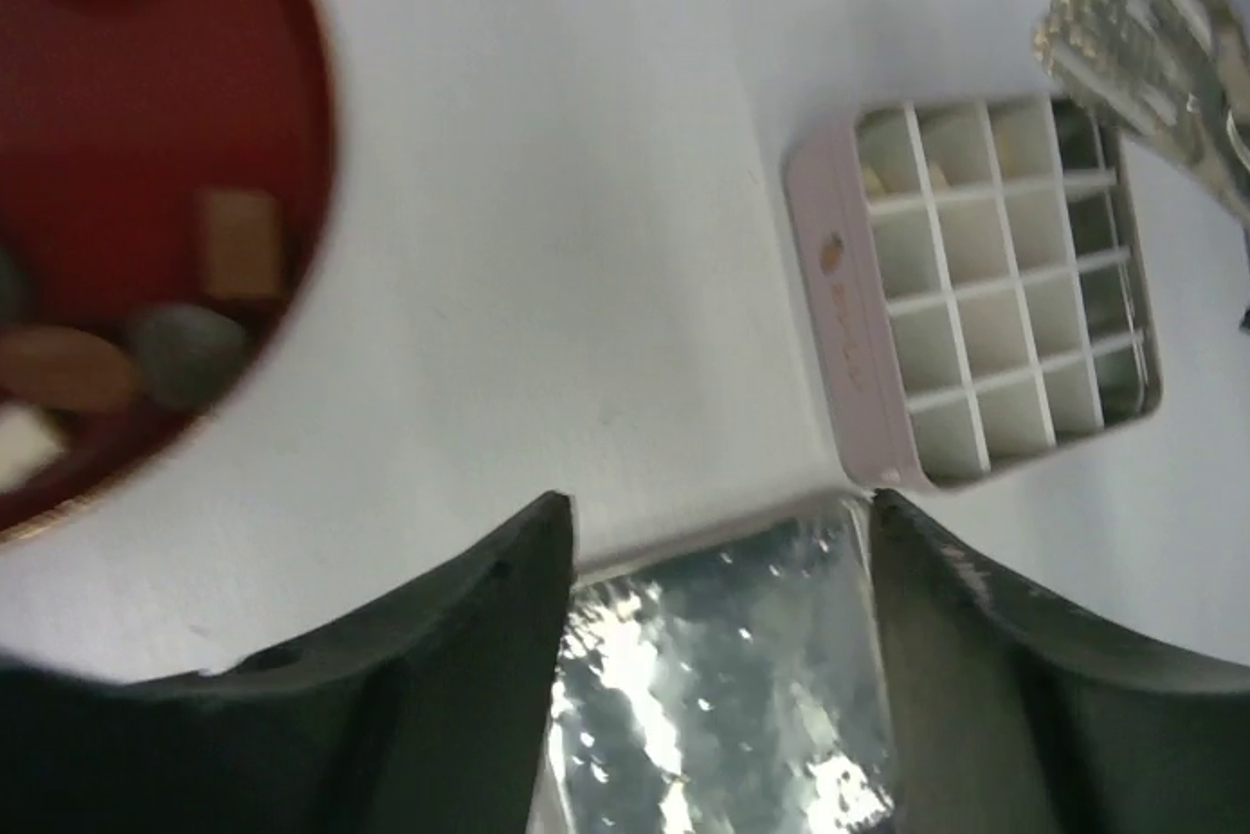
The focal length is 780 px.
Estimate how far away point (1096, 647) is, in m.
0.07
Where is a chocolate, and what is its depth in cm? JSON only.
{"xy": [63, 368], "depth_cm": 24.0}
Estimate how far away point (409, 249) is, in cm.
30.7
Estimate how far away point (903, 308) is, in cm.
35.7
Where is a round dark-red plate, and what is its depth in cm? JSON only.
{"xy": [134, 78], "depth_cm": 26.4}
